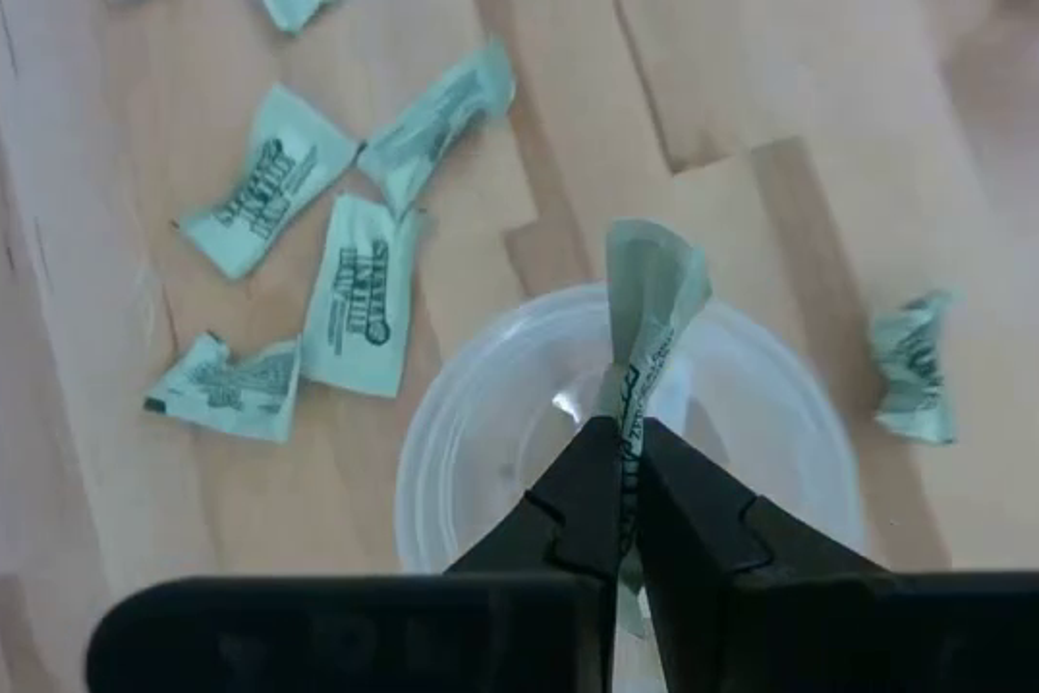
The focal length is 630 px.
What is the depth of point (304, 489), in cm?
20.5
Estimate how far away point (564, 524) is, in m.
0.068
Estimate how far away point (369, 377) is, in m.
0.203
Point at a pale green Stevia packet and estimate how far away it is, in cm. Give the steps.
Location: (356, 336)
Opposite edges: (346, 388), (382, 208)
Apparent size = √((382 − 346)² + (388 − 208)²) = 184 px
Real size ≈ 6.0 cm
Depth = focal length × real size ÷ apparent size = 630 × 6.0 ÷ 184 = 20.5 cm
